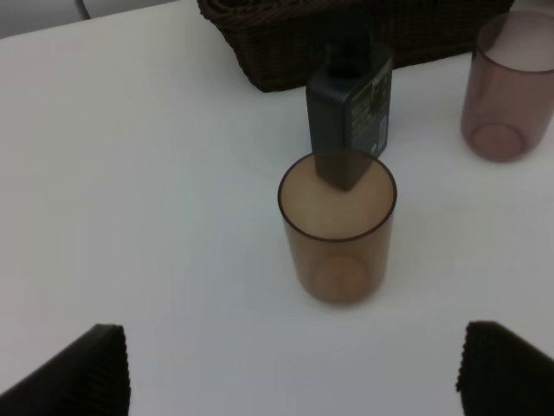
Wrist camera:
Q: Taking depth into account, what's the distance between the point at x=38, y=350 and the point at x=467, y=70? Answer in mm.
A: 432
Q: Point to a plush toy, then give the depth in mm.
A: not in this picture
